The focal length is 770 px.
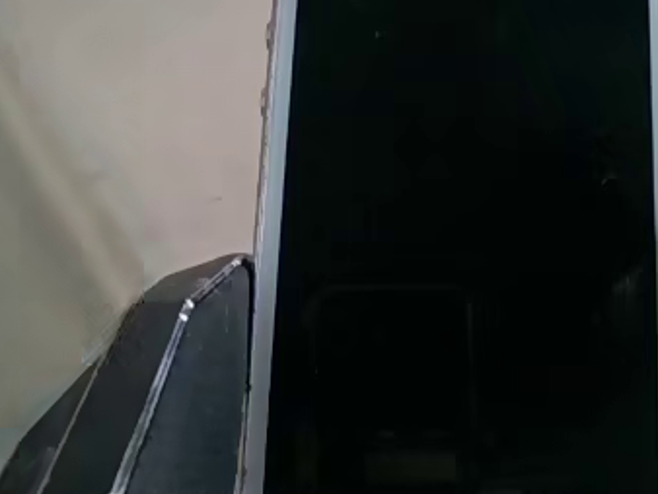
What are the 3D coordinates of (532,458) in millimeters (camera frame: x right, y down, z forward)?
(25, 26, 93)

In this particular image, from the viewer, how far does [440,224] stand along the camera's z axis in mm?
100

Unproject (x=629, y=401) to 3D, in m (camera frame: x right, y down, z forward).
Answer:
(0.037, 0.019, 0.093)

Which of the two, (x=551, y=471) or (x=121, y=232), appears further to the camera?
(x=121, y=232)

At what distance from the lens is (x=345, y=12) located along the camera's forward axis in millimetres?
107

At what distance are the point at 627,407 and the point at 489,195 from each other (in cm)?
3.2

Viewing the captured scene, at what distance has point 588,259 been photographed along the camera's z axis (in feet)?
0.318

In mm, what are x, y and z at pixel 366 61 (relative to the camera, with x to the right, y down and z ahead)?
(5, -26, 105)

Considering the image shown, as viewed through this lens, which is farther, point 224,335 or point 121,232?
point 121,232

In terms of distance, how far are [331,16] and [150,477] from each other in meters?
0.068

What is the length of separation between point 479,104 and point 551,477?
49mm

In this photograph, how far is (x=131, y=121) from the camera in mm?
159

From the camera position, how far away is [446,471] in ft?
0.305

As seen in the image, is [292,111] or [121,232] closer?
[292,111]

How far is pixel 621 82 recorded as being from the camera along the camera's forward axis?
103 millimetres

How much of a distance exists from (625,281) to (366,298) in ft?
0.109

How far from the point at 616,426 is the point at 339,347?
35mm

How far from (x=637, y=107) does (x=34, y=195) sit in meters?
0.111

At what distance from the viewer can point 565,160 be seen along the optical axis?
10.0 cm

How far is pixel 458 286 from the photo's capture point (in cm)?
9.8

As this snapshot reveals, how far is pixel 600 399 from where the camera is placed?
0.306 feet
